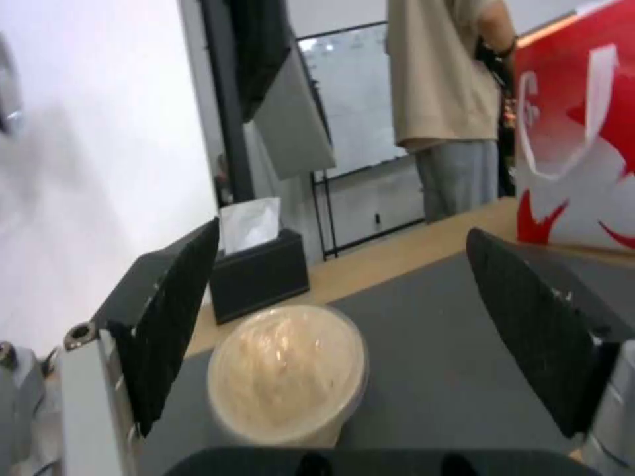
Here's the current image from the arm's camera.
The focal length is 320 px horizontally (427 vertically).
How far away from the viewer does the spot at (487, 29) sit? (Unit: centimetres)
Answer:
107.8 centimetres
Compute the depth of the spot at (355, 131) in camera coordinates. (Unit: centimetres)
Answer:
319.6 centimetres
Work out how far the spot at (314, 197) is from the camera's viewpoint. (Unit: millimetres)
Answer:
3062 millimetres
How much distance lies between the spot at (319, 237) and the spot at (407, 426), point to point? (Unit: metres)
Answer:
2.857 metres
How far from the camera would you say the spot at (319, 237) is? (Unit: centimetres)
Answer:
317.3 centimetres
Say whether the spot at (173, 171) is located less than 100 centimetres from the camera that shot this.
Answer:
Yep
